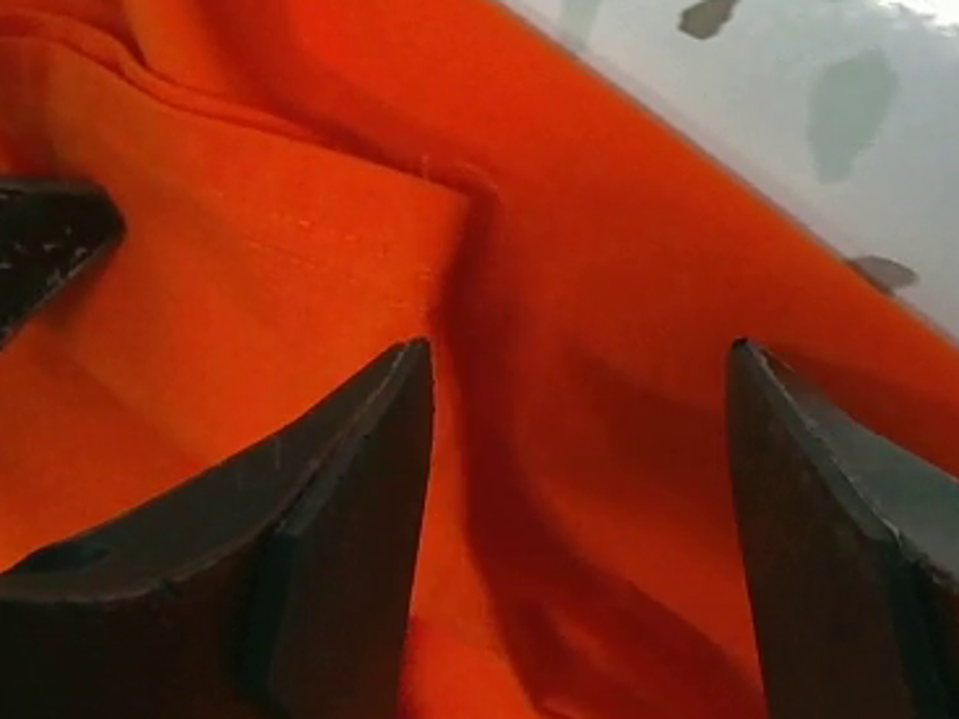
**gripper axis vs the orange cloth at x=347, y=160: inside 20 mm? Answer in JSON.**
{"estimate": false}

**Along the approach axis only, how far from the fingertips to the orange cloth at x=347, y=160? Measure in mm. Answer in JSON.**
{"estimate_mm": 41}

